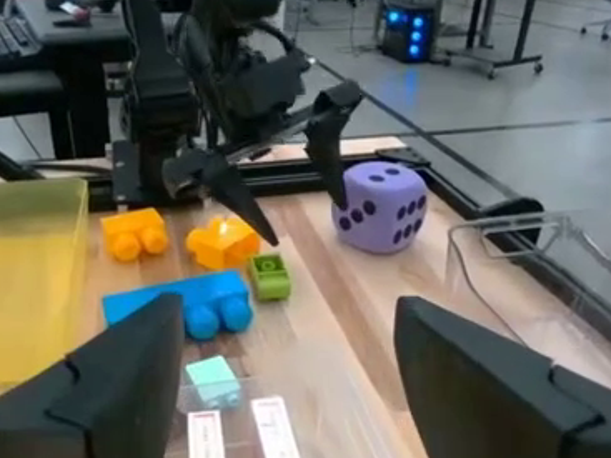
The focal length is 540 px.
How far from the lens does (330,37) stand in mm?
5633

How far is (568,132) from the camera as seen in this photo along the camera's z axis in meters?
3.67

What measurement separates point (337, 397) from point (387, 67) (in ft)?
15.45

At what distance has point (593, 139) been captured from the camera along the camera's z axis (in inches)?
140.22

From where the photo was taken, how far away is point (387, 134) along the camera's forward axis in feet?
11.30

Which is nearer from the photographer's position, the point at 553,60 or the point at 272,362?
the point at 272,362

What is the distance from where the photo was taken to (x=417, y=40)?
16.187ft

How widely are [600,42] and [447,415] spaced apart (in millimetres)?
6553

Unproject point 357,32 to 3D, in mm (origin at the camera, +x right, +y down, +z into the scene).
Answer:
(527, -2068, 5781)

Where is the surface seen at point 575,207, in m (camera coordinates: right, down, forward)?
(1.283, -0.105, 2.770)

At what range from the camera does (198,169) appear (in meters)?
0.42

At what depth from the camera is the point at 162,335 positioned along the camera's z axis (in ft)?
0.28

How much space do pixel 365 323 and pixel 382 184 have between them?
0.540 ft

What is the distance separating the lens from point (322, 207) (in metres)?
0.71

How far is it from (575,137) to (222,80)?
362.4cm

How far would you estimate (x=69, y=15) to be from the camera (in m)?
1.02

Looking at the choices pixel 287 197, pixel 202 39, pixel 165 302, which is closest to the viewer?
pixel 165 302

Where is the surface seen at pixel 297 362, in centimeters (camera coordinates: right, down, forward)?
(-0.8, 11.2, 45.9)

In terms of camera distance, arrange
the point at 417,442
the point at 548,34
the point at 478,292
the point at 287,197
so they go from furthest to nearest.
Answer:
the point at 548,34 → the point at 287,197 → the point at 478,292 → the point at 417,442

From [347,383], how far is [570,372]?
0.38 metres

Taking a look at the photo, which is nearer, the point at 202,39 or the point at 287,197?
the point at 202,39

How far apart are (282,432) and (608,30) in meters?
6.71
